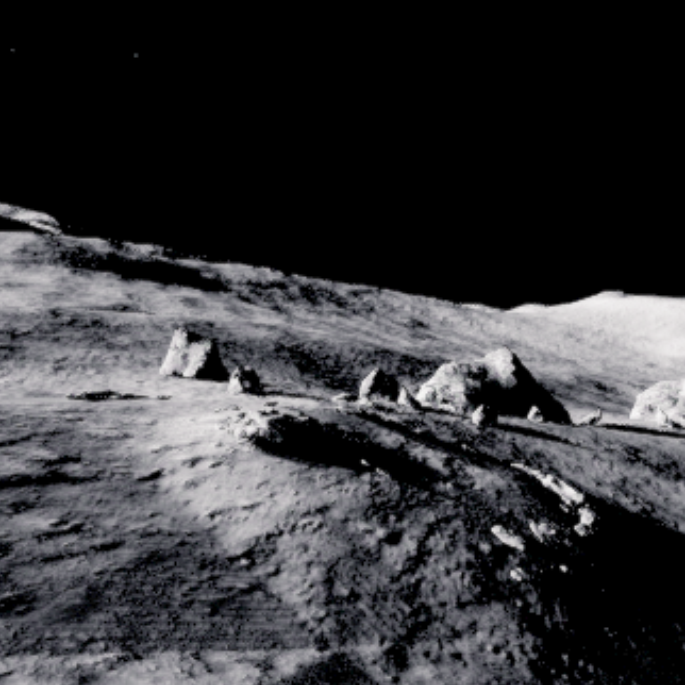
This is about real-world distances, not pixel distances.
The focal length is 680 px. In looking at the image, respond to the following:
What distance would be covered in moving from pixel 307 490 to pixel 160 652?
10138 mm

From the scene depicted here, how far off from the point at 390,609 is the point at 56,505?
788cm

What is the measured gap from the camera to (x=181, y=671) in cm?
948

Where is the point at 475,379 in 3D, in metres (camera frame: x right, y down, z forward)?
(12.05, 3.58, 65.05)

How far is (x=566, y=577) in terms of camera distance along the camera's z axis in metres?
19.8

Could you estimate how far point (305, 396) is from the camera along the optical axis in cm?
5346

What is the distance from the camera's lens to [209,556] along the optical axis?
48.6ft

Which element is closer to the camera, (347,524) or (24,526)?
(24,526)

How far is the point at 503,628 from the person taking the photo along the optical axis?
1591 centimetres

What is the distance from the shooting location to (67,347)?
7061cm

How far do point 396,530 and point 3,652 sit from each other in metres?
12.1

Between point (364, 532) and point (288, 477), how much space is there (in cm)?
347

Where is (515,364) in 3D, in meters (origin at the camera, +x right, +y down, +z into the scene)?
(16.31, 2.26, 67.50)

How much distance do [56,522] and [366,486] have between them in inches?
412

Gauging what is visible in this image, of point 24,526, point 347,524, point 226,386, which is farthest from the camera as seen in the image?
point 226,386

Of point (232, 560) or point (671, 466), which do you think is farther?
point (671, 466)

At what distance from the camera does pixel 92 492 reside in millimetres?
16614

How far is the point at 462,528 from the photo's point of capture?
68.0ft

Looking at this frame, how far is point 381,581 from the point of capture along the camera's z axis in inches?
636

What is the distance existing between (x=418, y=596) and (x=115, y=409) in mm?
17229

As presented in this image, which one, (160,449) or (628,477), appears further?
(628,477)

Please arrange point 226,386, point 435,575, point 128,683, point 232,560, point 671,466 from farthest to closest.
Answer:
point 226,386
point 671,466
point 435,575
point 232,560
point 128,683

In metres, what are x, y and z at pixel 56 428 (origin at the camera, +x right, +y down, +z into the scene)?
(-9.77, 2.96, 22.26)
